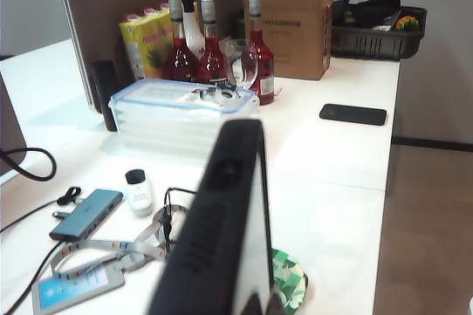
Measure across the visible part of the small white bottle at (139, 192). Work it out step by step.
Actual size ≈ 3.9 cm
Edge pixels: (127, 195), (150, 191)
Apparent size = √((150 − 127)² + (195 − 191)²) = 23 px
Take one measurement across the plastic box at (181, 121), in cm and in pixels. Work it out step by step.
Actual size ≈ 16.4 cm
Edge pixels: (177, 153), (186, 82)
Apparent size = √((186 − 177)² + (153 − 82)²) = 72 px
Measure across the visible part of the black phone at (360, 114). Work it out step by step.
Actual size ≈ 16.2 cm
Edge pixels: (321, 110), (386, 118)
Apparent size = √((386 − 321)² + (118 − 110)²) = 65 px
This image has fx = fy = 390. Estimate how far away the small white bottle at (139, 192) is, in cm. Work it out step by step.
Distance = focal length × actual size / apparent size = 390 × 3.9 / 23 = 66.1 cm
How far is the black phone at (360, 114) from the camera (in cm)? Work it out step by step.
Distance = focal length × actual size / apparent size = 390 × 16.2 / 65 = 97.2 cm
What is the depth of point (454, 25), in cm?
195.0
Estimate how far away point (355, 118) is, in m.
0.981
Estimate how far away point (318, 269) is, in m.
0.563
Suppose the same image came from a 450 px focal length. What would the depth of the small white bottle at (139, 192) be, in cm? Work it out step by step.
Distance = focal length × actual size / apparent size = 450 × 3.9 / 23 = 76.3 cm
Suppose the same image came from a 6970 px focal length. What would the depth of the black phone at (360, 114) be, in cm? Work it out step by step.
Distance = focal length × actual size / apparent size = 6970 × 16.2 / 65 = 1737.1 cm
